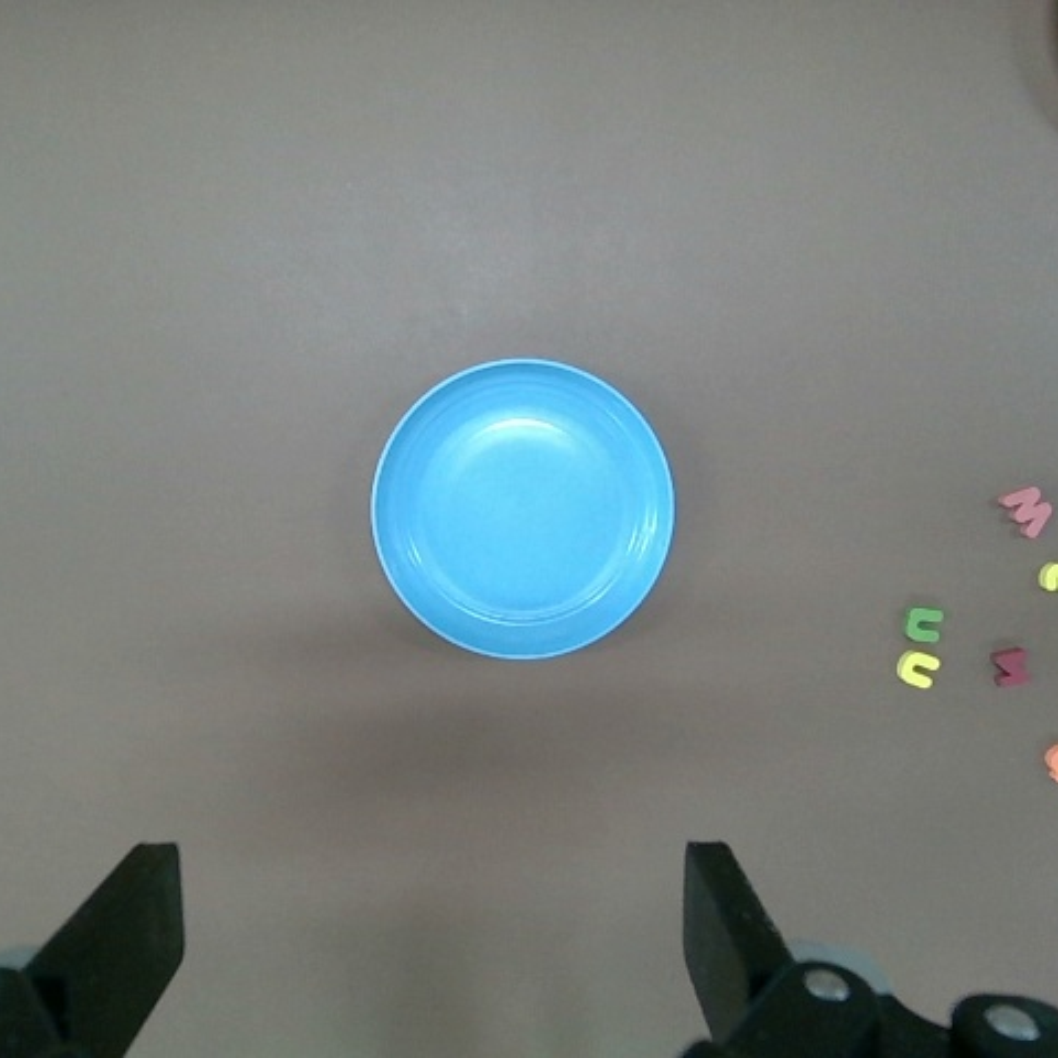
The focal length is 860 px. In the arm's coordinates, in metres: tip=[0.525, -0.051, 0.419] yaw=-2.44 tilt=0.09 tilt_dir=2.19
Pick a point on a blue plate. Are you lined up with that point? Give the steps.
Blue plate: at (525, 514)
Where the gripper would land: (478, 523)
Offset right in the picture ≈ 0.032 m
Offset up in the picture ≈ 0.006 m
Picture right, in the arm's axes = (cos(yaw), sin(yaw)) = (cos(-2.44), sin(-2.44)) = (-0.764, -0.645)
Picture up, in the arm's axes = (-sin(yaw), cos(yaw)) = (0.645, -0.764)
Move = offset right * picture right + offset up * picture up = 0.032 * (-0.764, -0.645) + 0.006 * (0.645, -0.764) = (-0.021, -0.025) m
Target = tip + move = (0.525, -0.051) + (-0.021, -0.025) = (0.504, -0.076) m
Distance to move = sqrt((-0.021)^2 + (-0.025)^2) = 0.033 m
Lined up (within 0.02 m)? 0.033 >= 0.02, so no
